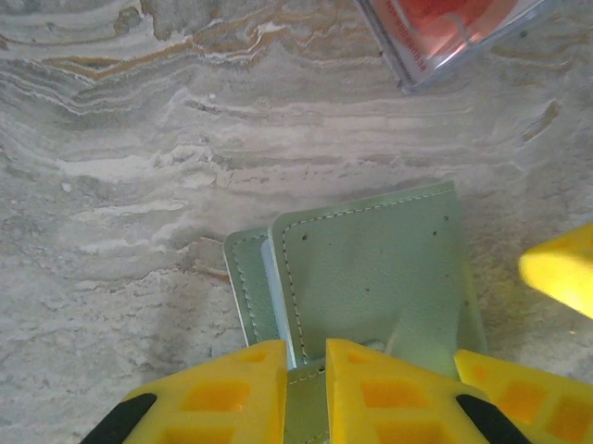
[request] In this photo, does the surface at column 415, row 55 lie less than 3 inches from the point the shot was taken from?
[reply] no
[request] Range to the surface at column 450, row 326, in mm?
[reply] Looks like 116 millimetres.
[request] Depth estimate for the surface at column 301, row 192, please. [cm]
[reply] The surface at column 301, row 192 sits about 12.6 centimetres away.
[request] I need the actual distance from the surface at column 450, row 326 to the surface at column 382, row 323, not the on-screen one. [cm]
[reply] 2.7 centimetres or so.
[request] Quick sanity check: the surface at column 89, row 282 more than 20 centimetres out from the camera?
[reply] no
